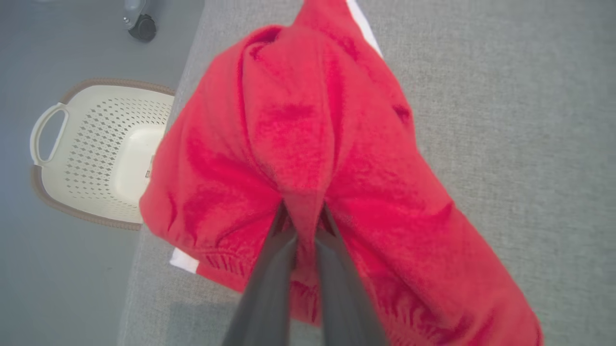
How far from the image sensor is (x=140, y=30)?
581 millimetres

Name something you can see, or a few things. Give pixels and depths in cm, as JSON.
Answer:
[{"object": "perforated cream laundry basket", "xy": [96, 143], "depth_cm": 47.8}]

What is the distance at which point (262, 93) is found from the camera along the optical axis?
0.276 ft

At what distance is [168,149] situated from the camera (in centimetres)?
10.7

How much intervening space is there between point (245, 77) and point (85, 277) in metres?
0.610

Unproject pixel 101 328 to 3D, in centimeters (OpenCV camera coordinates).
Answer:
(-39.1, 30.7, 43.2)

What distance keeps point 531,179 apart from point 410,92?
0.081 metres

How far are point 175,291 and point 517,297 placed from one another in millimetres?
162

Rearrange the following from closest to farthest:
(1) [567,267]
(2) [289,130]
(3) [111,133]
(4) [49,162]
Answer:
(2) [289,130] → (1) [567,267] → (4) [49,162] → (3) [111,133]

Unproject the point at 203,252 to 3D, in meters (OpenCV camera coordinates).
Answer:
(-0.043, 0.035, 0.099)

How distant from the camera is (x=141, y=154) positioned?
1.678 ft

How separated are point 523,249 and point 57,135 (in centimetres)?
65.4

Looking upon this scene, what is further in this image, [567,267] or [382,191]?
[567,267]

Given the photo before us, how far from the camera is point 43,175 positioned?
38.7 cm

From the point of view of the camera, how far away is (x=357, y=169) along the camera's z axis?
90mm

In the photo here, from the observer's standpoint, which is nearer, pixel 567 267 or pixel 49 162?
pixel 567 267

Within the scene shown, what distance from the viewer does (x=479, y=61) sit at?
147mm

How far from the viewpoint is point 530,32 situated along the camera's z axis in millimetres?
154
